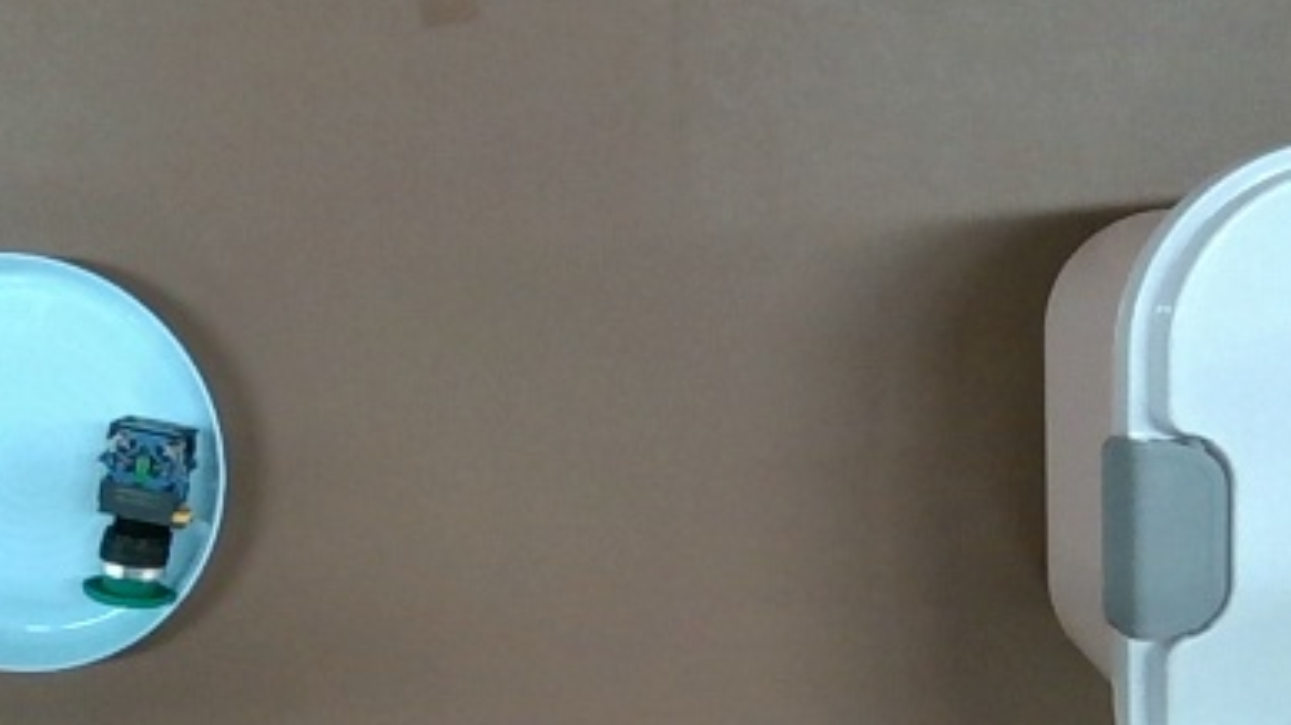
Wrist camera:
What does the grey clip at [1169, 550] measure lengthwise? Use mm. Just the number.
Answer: 68
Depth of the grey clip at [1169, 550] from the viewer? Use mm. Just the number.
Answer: 413
